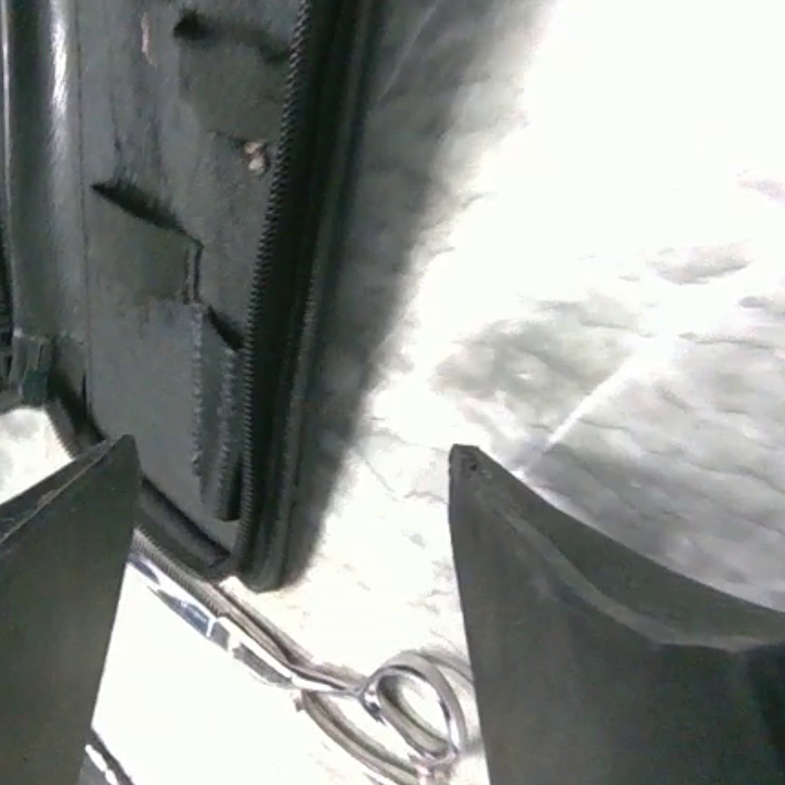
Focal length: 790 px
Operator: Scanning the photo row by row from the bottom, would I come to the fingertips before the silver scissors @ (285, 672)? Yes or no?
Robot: No.
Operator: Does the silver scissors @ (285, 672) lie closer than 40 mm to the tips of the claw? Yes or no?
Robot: No.
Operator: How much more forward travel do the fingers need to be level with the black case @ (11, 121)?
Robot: 10.4 cm.
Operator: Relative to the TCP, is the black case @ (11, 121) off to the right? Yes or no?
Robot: No.
